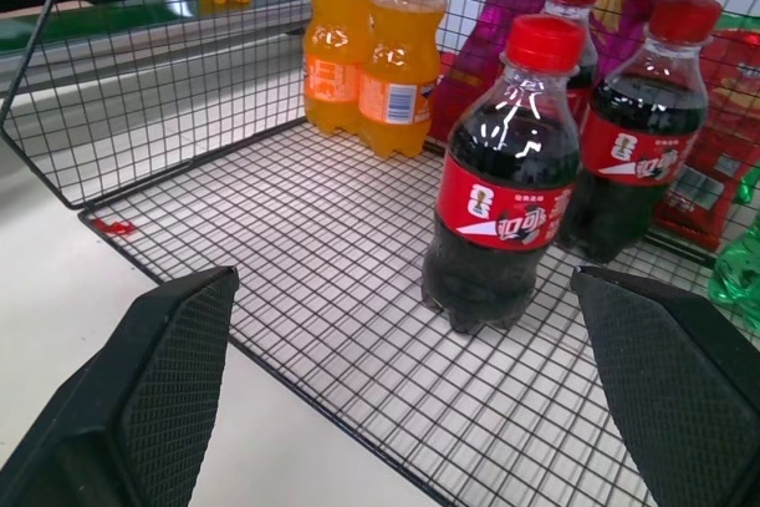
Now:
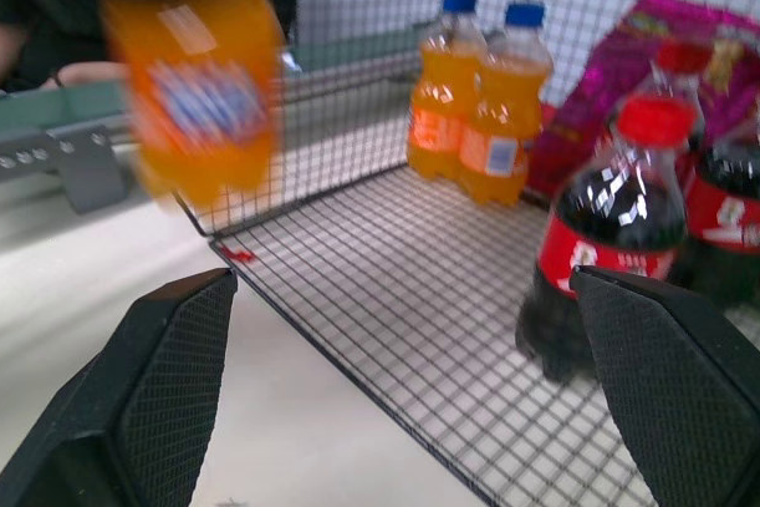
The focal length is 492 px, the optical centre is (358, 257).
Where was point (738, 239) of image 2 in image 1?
[631, 172]
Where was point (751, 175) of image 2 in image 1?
[641, 106]
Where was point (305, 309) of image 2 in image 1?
hidden
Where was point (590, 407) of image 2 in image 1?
[499, 356]
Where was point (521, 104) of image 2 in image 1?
[418, 45]
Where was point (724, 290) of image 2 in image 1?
[621, 227]
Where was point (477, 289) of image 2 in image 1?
[383, 246]
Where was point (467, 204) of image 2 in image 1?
[370, 158]
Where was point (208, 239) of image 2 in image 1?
[77, 212]
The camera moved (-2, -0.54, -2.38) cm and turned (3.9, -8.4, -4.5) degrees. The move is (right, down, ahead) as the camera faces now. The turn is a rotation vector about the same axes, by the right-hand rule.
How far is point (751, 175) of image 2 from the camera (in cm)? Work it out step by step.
Same point in image 1: (641, 106)
Lens distortion: small
With the camera's turn undone = (641, 106) rotated by (-3.9, 8.4, 4.5) degrees = (751, 156)
Shift in y = 156 − 175 = -19 px
Pixels from centre = 156 − 257 = -101 px
Depth = (focal length × move down − pixels from centre × move ahead) ÷ shift = (492 × (-0.54) − (-101) × (-2.38)) ÷ (-19) = (-265.68 − 240.38) ÷ (-19) = -506.06 ÷ (-19) = 26.6 cm
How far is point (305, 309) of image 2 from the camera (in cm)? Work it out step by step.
Same point in image 1: hidden, so can't triangulate
Depth ≈ 31.5 cm
